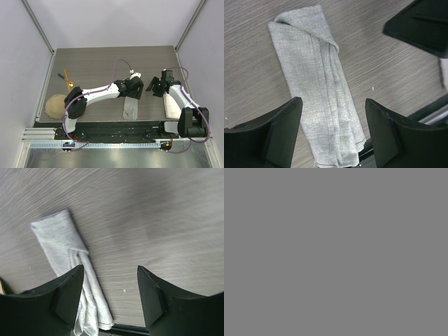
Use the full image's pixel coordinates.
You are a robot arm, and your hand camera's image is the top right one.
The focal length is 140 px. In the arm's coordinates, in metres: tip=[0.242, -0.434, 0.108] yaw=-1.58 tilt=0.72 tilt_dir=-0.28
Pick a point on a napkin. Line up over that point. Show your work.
Napkin: pixel (318, 84)
Spot straight below the gripper: (322, 87)
Offset right in the image ~ -0.006 m
Offset up in the image ~ 0.005 m
Image right, in the arm's axes = (cos(yaw), sin(yaw)) = (cos(-1.58), sin(-1.58)) = (-0.009, -1.000)
Image up, in the arm's axes = (-sin(yaw), cos(yaw)) = (1.000, -0.009)
Move = offset right * image right + offset up * image up = -0.006 * (-0.009, -1.000) + 0.005 * (1.000, -0.009) = (0.005, 0.006) m
Goal = tip + move = (0.242, -0.434) + (0.005, 0.006) = (0.247, -0.428) m
Distance to move = sqrt(0.005**2 + 0.006**2) = 0.008 m
Lined up to begin with (within 0.02 m)? 0.008 < 0.02, so yes
